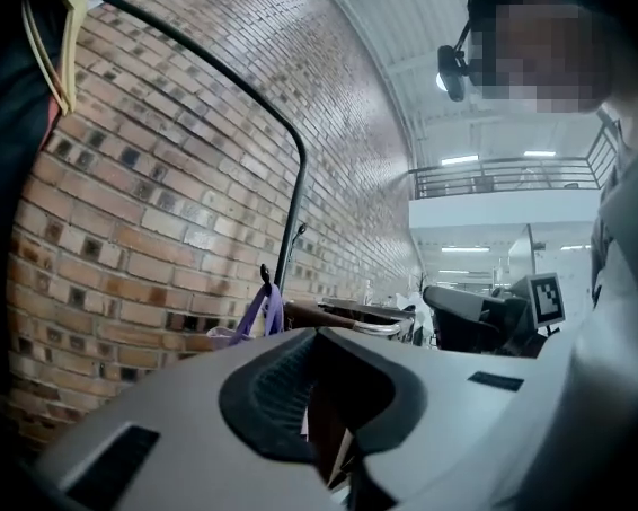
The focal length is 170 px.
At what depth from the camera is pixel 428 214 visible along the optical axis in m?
3.154

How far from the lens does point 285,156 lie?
2.210 ft

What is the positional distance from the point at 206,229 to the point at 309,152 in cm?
63.6

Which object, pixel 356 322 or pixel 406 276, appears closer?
pixel 356 322

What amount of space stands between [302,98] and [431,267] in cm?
617.4

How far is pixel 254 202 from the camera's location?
57.6cm

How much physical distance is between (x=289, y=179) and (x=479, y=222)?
393.4 centimetres

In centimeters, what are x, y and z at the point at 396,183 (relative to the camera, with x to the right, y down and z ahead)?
(120.3, -111.1, 237.1)

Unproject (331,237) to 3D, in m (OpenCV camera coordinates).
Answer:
(0.075, -0.104, 0.976)

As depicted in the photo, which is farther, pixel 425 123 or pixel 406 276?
pixel 425 123

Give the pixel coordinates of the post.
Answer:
(290, 227)

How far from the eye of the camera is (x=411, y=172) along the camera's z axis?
11.456 ft

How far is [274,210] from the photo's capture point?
650mm

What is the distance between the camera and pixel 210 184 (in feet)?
1.464

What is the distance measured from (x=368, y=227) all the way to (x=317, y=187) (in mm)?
721

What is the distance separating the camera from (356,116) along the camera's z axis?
4.142 feet

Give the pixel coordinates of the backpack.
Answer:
(275, 308)

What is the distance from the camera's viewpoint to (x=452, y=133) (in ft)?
11.507
